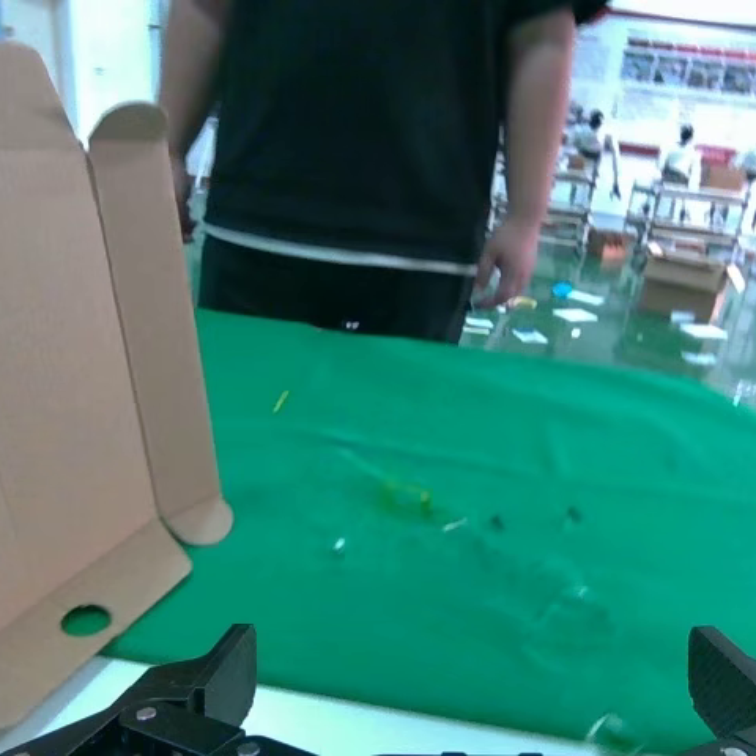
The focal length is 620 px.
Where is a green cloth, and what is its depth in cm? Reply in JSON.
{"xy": [621, 507], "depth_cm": 50.0}
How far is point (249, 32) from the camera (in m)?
0.775
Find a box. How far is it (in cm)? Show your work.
Position in the image: (684, 282)
Endpoints: (645, 276), (725, 294)
Span in pixels = √((725 - 645)² + (294 - 276)²) = 82 px
True span ≈ 49.7 cm
Depth = focal length × true span / span in pixels = 620 × 49.7 / 82 = 375.8 cm
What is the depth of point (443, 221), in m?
0.849
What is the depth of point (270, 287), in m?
0.900
